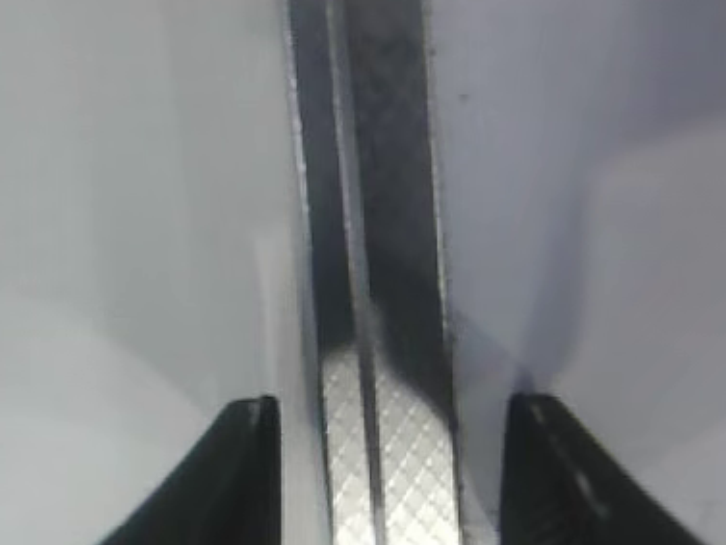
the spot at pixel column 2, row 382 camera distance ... 11.5 centimeters
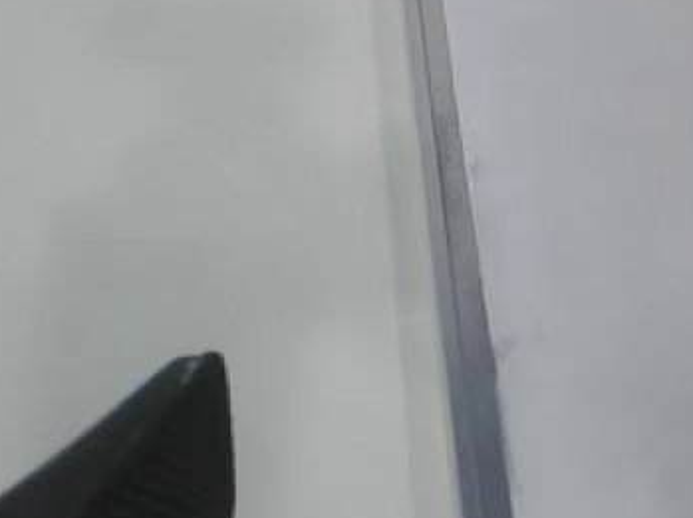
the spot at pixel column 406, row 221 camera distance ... 37.6 centimeters
